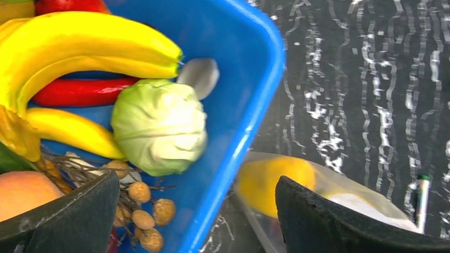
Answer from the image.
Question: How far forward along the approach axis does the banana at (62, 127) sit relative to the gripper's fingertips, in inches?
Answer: Close to 4.6 in.

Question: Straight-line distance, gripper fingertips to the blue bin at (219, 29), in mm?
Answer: It's 177 mm.

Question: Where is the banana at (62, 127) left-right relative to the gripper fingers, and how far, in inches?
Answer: Roughly 5.4 in to the left.

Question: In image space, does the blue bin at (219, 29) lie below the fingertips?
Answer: No.

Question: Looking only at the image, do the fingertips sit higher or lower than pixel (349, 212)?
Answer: In the image, the fingertips appear higher than pixel (349, 212).

